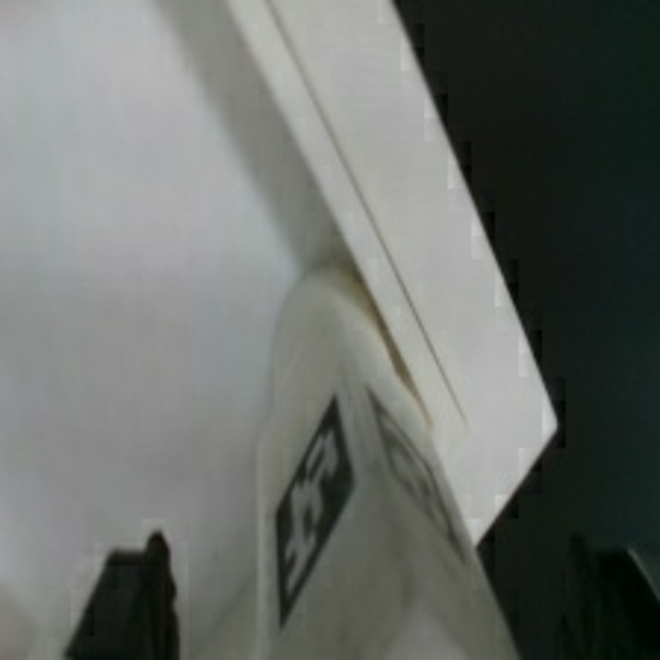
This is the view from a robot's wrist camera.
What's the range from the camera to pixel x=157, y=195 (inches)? 5.1 in.
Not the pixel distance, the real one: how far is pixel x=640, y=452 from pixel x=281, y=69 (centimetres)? I get 15.9 cm.
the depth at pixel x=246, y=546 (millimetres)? Around 154 mm.
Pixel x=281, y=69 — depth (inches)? I'd say 4.0 in.
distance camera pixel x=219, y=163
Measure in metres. That's 0.129 m.
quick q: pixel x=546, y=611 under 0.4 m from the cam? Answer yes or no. yes
